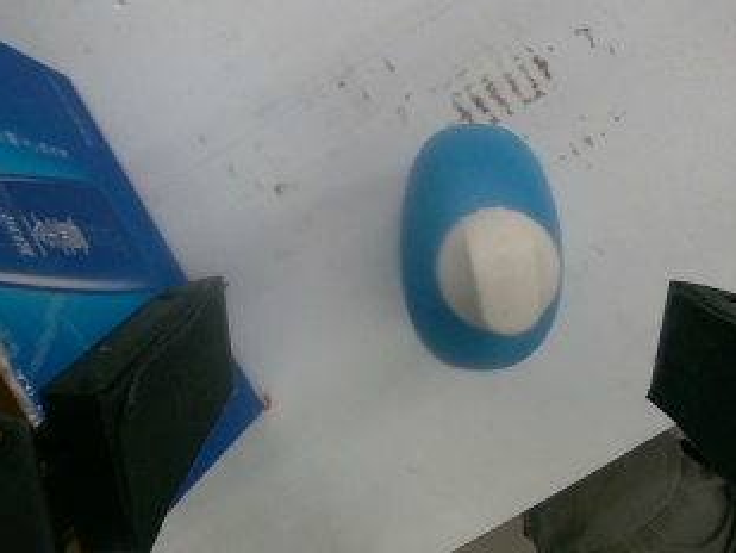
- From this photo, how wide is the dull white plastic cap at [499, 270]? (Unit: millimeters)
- 32 mm
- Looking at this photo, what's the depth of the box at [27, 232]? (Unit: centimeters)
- 20.5 cm
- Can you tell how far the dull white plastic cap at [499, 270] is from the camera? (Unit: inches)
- 5.1 in
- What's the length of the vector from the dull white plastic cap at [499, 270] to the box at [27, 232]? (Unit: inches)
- 7.4 in
